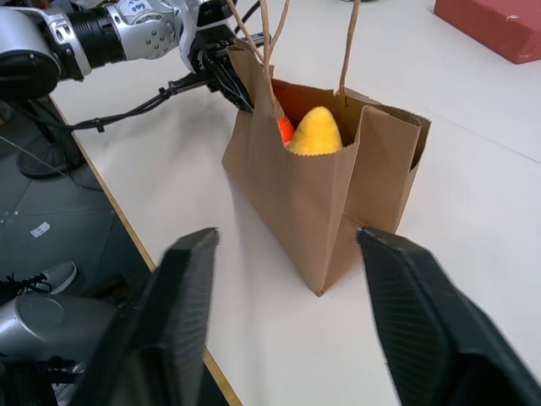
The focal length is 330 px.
- Would you say the yellow plush toy near (314, 132) sits under 50 centimetres away from the camera?
A) No B) Yes
- B
- How far is point (517, 56) from where the picture was taken?
A) 19.9 centimetres B) 31.3 centimetres C) 49.1 centimetres
- C
- What depth does the camera see point (139, 190) at?
A) 57.3 centimetres B) 133.6 centimetres C) 87.5 centimetres D) 37.5 centimetres
- D
- How much distance separates the camera from point (235, 270)?
A) 9.2 centimetres B) 16.4 centimetres C) 29.3 centimetres
- C
- between point (374, 271) and point (316, 301) which is further from camera
A) point (316, 301) B) point (374, 271)
- A
- depth of point (77, 61)
A) 32.8 centimetres B) 9.0 centimetres C) 17.1 centimetres D) 4.7 centimetres
- A
